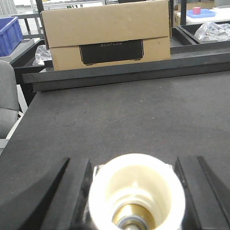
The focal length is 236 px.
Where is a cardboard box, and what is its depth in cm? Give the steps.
Location: (106, 34)
Edges: (47, 41), (169, 29)
Apparent size = √((169 − 47)² + (41 − 29)²) = 123 px
True size ≈ 45.4 cm
Depth = focal length × true size ÷ apparent size = 236 × 45.4 ÷ 123 = 87.1 cm
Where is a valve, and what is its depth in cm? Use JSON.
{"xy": [137, 189], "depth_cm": 10.1}
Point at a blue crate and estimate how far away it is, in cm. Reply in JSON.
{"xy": [0, 34], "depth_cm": 135.9}
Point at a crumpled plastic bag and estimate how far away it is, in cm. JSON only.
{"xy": [214, 31], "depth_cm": 167.8}
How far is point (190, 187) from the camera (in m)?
0.08
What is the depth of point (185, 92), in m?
0.84
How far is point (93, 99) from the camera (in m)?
0.85
